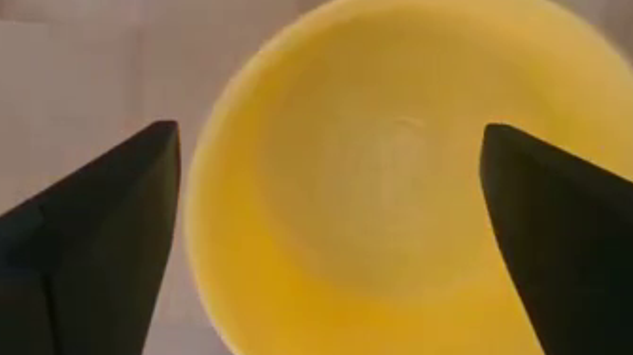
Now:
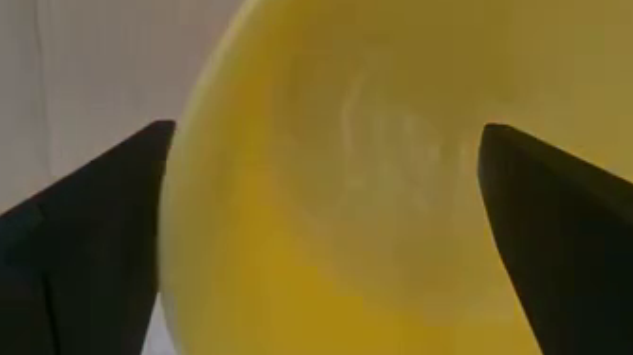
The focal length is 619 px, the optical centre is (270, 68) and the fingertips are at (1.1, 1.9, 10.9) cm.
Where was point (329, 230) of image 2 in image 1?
[316, 245]
